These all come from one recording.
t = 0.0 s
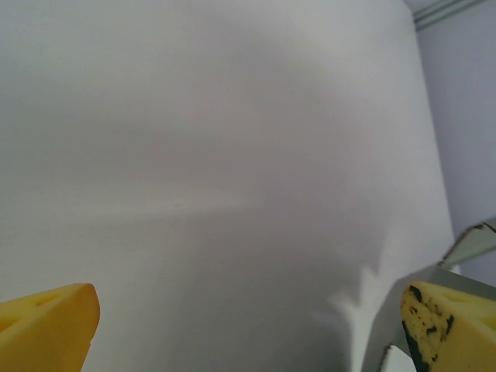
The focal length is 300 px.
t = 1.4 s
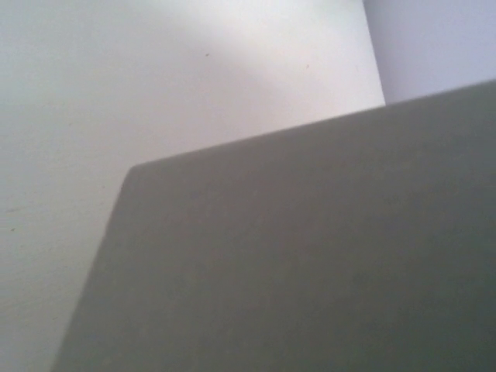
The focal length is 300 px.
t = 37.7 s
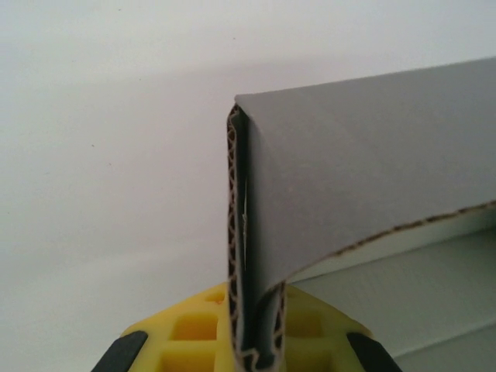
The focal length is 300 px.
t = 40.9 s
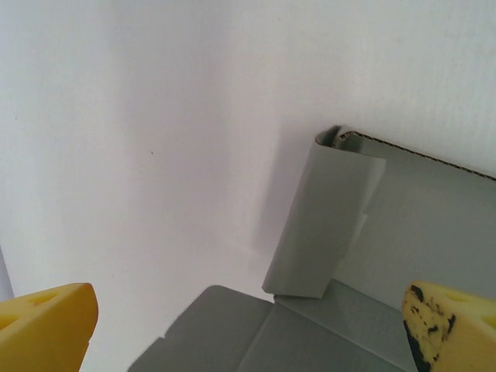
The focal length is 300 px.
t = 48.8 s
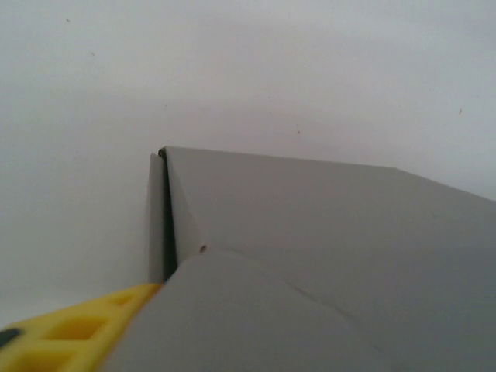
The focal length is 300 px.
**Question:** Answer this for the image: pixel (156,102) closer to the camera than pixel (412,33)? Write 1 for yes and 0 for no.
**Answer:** 1

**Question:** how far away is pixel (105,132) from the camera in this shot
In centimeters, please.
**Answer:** 16.9 cm

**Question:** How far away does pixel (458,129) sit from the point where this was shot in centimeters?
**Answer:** 27.6 cm

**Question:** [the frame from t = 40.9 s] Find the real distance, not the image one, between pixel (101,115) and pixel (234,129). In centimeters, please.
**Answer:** 13.1 cm

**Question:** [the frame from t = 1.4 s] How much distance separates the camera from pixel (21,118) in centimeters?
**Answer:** 12.3 cm

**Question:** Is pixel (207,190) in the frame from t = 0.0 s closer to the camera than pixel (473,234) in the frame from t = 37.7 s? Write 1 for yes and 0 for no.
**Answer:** 1

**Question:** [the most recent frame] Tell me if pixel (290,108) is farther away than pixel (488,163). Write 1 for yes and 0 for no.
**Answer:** 0

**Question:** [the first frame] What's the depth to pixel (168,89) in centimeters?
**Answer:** 17.7 cm

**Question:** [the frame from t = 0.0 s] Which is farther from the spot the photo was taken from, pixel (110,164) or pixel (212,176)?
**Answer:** Pixel (212,176)

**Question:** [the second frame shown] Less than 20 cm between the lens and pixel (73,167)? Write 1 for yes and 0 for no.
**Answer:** 1

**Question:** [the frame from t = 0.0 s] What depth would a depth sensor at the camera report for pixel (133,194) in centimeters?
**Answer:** 15.2 cm

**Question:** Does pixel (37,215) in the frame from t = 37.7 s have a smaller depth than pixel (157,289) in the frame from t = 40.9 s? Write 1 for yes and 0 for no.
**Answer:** 1

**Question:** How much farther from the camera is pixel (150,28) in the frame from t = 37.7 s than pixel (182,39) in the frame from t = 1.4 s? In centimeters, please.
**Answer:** 13.2 cm

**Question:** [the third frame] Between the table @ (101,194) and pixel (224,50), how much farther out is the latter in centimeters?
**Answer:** 8.4 cm

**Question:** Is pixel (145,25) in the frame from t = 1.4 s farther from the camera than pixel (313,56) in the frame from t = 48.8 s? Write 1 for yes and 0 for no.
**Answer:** 0

